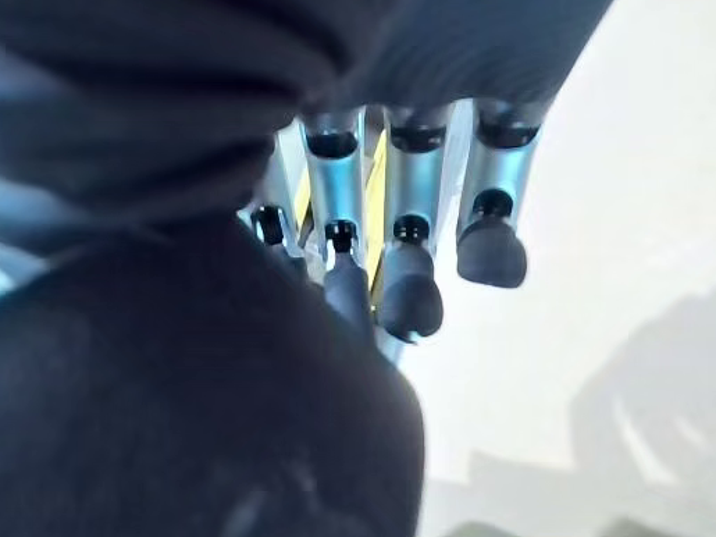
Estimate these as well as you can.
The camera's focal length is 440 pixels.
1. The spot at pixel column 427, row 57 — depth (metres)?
0.083 m
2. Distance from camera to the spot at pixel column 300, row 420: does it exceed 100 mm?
no
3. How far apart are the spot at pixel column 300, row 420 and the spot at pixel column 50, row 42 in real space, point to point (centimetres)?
5.2 cm
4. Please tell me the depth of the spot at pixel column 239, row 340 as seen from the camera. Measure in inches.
2.4 in
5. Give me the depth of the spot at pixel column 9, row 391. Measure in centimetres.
4.8 cm
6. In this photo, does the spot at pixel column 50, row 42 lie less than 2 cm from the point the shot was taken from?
no
